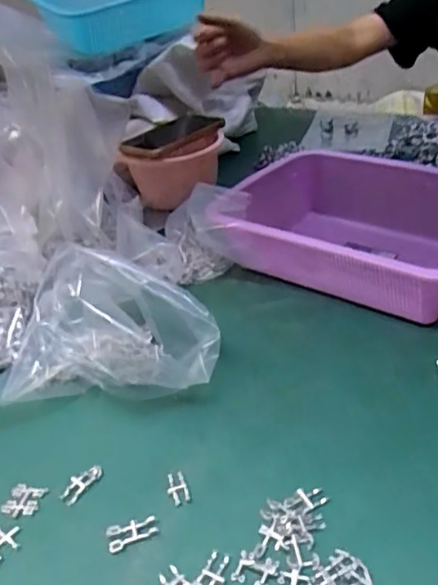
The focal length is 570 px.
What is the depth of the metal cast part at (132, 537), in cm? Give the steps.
Endpoints: (107, 542), (158, 528)
Physical size ≈ 3.7 cm
Size in pixels = √((158 - 107)² + (542 - 528)²) = 53 px
Distance = focal length × physical size / size in pixels = 570 × 3.7 / 53 = 39.8 cm
